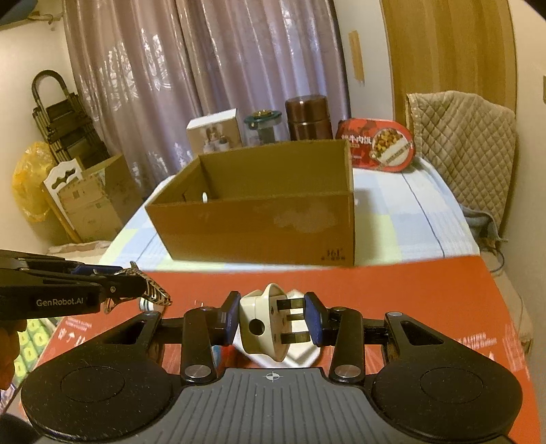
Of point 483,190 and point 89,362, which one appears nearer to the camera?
point 89,362

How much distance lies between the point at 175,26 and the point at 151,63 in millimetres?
292

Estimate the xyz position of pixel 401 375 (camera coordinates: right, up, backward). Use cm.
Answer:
(3.3, -3.5, -5.2)

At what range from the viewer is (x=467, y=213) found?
634 mm

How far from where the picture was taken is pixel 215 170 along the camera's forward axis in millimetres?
562

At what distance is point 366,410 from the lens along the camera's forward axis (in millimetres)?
43

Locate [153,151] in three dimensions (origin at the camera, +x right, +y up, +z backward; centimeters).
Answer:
(-86.0, 61.8, -163.9)

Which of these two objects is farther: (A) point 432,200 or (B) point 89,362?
(A) point 432,200

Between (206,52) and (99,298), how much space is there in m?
1.536

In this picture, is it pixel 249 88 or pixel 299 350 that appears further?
pixel 249 88

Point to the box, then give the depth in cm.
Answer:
[266,219], 35.2 cm

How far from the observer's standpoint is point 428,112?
532 millimetres

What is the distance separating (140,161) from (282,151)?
1.623 m

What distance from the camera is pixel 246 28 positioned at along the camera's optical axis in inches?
42.77

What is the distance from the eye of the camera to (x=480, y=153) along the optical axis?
55.2 centimetres

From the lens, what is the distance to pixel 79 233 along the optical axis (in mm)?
1192

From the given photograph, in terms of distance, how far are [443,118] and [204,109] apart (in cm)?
128.1

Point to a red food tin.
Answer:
(377, 149)

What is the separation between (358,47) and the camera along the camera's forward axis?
0.757 m
